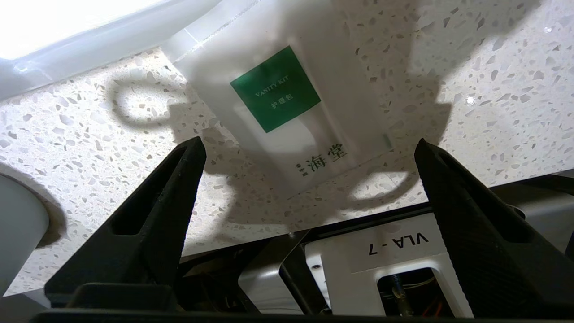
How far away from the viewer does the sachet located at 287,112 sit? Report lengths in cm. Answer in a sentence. That's 13.5 centimetres.
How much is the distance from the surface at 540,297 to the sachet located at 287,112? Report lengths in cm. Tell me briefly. Estimated: 10.5 centimetres.
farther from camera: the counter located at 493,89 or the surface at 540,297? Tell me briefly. The counter located at 493,89, I'd say.
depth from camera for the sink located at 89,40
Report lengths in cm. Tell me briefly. Maybe 11.3 centimetres.
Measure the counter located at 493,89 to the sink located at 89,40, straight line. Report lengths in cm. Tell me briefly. Roughly 17.4 centimetres.
